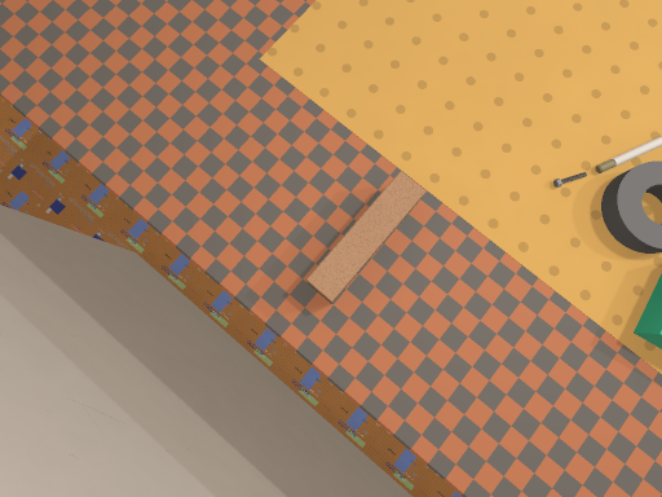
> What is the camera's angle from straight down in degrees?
10°
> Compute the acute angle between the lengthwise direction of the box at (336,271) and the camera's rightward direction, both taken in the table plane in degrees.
49°
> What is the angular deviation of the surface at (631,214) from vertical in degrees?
90°
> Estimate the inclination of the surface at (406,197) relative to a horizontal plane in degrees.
0°
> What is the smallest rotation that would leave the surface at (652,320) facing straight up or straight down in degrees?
90°
